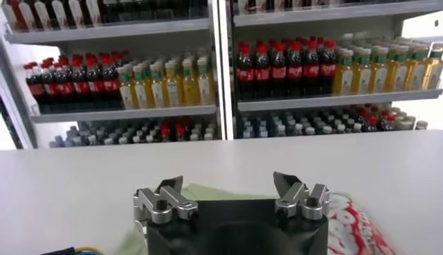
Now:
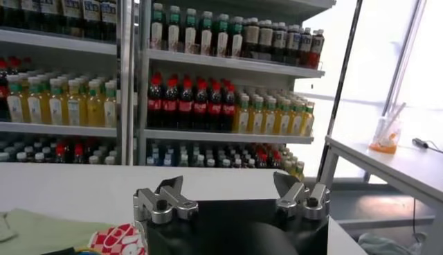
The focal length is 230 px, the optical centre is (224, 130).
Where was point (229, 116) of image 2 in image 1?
[329, 77]
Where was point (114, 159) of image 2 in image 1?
[212, 135]
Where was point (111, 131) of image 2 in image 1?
[206, 108]
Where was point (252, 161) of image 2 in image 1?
[359, 125]
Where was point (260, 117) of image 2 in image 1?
[368, 73]
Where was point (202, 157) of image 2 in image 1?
[300, 126]
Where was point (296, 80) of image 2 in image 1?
[405, 22]
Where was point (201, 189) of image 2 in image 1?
[354, 157]
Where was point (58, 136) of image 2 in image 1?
[160, 118]
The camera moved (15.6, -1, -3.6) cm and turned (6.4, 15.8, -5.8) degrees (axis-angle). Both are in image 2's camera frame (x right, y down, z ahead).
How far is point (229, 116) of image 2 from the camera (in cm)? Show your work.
Same point in image 1: (329, 77)
Lens distortion: small
With the camera's turn undone = (329, 77) rotated by (-6.4, -15.8, 5.8) degrees = (261, 113)
Disparity in x = 261 − 229 = 32 px
Pixels from centre = 261 − 224 = 37 px
Depth = (focal length × move right − pixels from centre × move ahead) ÷ disparity = (230 × 15.6 − 37 × (-3.6)) ÷ 32 = (3588 − (-133.2)) ÷ 32 = 3721.2 ÷ 32 = 116.3 cm
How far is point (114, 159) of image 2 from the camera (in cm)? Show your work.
Same point in image 1: (212, 135)
Lens distortion: small
With the camera's turn undone = (212, 135) rotated by (-6.4, -15.8, 5.8) degrees = (144, 157)
Disparity in x = 144 − 114 = 30 px
Pixels from centre = 144 − 224 = -80 px
Depth = (focal length × move right − pixels from centre × move ahead) ÷ disparity = (230 × 15.6 − (-80) × (-3.6)) ÷ 30 = (3588 − 288) ÷ 30 = 3300 ÷ 30 = 110.0 cm
